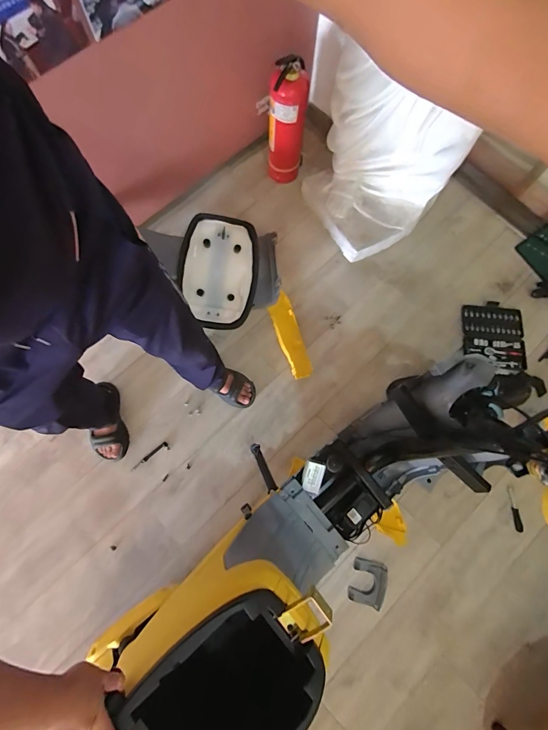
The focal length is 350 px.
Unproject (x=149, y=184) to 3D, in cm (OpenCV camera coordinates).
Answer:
(-55.8, -81.0, 157.3)

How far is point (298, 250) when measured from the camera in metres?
1.422

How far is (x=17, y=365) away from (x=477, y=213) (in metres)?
1.636

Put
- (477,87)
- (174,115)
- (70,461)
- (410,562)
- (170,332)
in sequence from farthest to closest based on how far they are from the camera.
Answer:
1. (174,115)
2. (70,461)
3. (410,562)
4. (170,332)
5. (477,87)

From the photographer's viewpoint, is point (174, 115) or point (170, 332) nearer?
point (170, 332)

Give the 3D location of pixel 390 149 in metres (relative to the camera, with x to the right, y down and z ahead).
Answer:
(0.369, -0.685, 1.115)

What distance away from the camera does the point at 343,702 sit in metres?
1.061

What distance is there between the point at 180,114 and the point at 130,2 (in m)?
0.687

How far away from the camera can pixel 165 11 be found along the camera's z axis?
1.215m

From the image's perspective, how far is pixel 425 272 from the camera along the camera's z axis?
55.00 inches

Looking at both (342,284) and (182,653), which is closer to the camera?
(182,653)

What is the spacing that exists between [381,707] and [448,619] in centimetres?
31.9

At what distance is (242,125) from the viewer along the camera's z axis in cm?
140.8

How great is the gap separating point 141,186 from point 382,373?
1.322 metres

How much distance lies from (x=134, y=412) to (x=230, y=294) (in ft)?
1.799

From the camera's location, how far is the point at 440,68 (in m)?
0.203

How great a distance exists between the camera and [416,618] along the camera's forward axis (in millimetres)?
1138

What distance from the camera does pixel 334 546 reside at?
3.017 ft

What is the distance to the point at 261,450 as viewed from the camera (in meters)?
1.241

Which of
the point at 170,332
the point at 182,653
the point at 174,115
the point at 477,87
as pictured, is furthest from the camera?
the point at 174,115

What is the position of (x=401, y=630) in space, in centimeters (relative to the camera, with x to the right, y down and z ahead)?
(41.1, 85.8, 113.7)

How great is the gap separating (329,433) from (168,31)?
1.541m

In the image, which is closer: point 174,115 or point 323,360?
point 323,360
